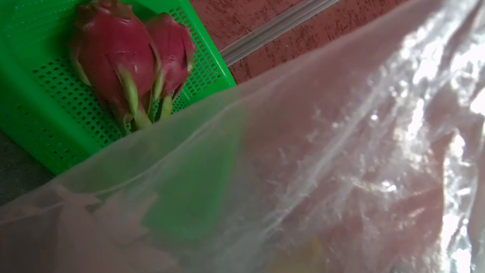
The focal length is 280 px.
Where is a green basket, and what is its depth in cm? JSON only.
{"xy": [30, 92], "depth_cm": 18.8}
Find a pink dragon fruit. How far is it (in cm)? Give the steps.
Pixel: (115, 57)
Edge pixels: (88, 84), (151, 39)
Size in the image = √((151 − 88)² + (84 − 39)²) = 77 px
Actual size ≈ 8.6 cm
Depth = focal length × actual size ÷ size in the image = 280 × 8.6 ÷ 77 = 31.3 cm
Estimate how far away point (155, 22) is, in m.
0.398
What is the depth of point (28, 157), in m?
0.260
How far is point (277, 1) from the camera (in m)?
0.661
